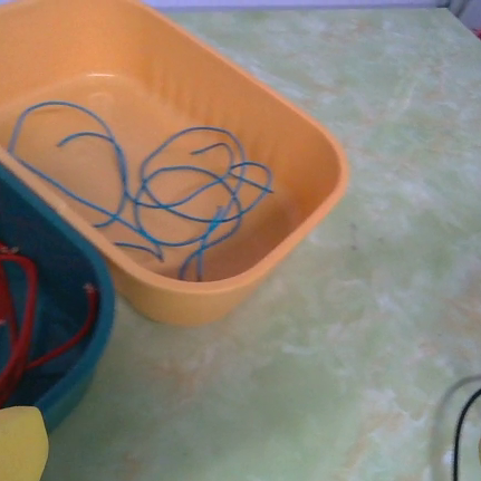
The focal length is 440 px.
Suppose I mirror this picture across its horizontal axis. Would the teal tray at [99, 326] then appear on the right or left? left
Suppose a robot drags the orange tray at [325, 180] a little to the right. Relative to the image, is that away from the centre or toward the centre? away from the centre
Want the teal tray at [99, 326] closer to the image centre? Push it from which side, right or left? left
